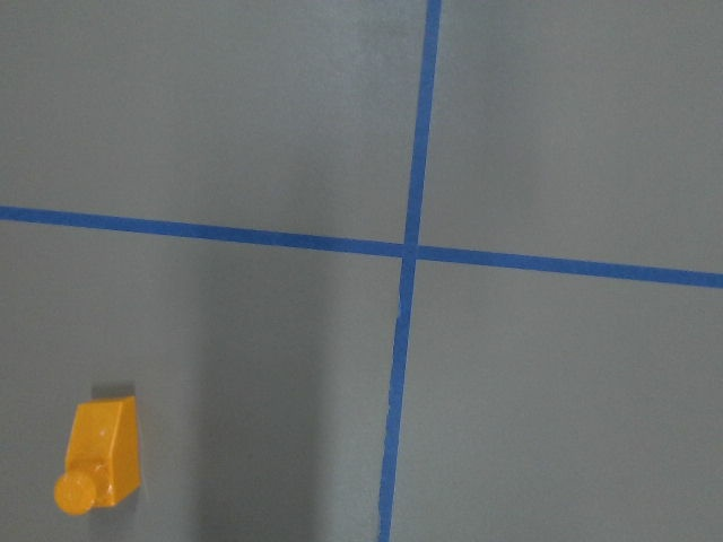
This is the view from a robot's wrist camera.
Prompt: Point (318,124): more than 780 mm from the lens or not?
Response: No

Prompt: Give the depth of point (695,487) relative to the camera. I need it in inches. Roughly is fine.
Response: Roughly 14 in

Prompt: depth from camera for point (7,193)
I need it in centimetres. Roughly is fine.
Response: Roughly 38 cm

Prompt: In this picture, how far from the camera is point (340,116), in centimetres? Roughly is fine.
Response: Roughly 37 cm

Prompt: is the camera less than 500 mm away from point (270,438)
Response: Yes

